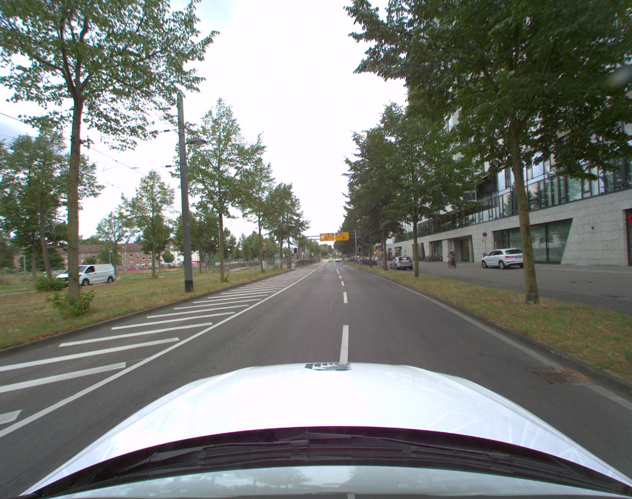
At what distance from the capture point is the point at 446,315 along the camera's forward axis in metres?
6.79

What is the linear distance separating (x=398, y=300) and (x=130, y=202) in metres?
29.0

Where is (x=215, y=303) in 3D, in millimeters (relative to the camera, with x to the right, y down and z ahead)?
(-3576, 1906, 9972)

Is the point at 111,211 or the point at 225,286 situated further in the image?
the point at 111,211

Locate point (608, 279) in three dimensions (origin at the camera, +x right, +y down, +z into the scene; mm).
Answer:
(13009, 1317, 11946)

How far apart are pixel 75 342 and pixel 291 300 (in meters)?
6.00

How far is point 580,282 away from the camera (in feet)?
38.6

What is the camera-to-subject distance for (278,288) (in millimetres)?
14878

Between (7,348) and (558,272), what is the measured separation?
76.2 feet

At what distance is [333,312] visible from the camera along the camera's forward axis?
7.67 m

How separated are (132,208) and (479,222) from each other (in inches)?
1498

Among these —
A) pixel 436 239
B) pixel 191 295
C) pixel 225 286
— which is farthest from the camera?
pixel 436 239

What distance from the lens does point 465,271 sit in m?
21.9

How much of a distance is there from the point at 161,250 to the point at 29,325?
46757 millimetres

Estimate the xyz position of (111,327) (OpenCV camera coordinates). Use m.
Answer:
(-4.73, 1.80, 6.57)

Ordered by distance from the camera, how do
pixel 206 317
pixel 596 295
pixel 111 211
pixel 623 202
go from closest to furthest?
pixel 206 317
pixel 596 295
pixel 623 202
pixel 111 211

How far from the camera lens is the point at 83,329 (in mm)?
6150

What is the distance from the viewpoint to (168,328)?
6.39 metres

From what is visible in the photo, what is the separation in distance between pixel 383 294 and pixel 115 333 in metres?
8.64

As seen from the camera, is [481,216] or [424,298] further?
[481,216]

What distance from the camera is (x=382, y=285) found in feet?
47.2

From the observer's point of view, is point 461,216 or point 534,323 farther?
point 461,216

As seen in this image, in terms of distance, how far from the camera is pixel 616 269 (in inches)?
607
